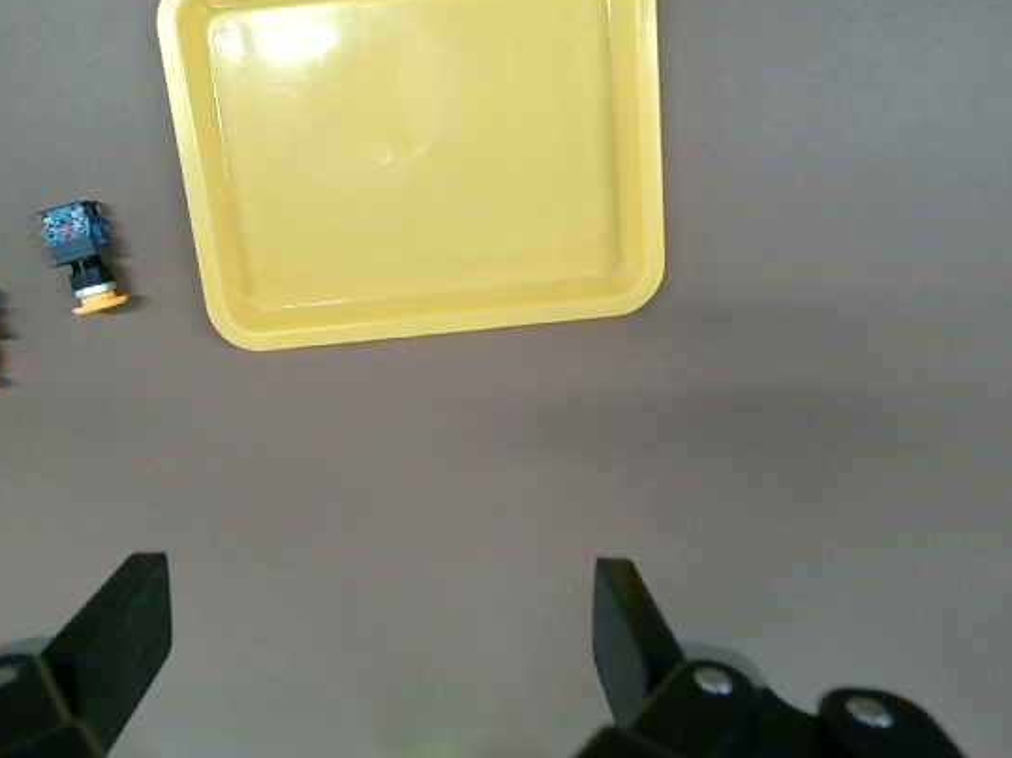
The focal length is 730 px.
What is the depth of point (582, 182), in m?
0.533
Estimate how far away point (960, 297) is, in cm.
55.0
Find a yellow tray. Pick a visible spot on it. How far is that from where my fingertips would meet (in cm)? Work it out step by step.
Where the fingertips would meet: pixel (388, 575), depth ~ 16.4 cm
Yellow tray: pixel (417, 124), depth ~ 52.4 cm
Ahead = object depth - fingertip depth = 52.4 - 16.4 = 36.0 cm
Right of the fingertips ~ -0.3 cm
Down from the fingertips ~ -19.4 cm
Total distance = sqrt(ahead**2 + right**2 + down**2) = sqrt(36.0**2 + (-0.3)**2 + (-19.4)**2) = 40.9 cm
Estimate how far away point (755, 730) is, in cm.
9.7
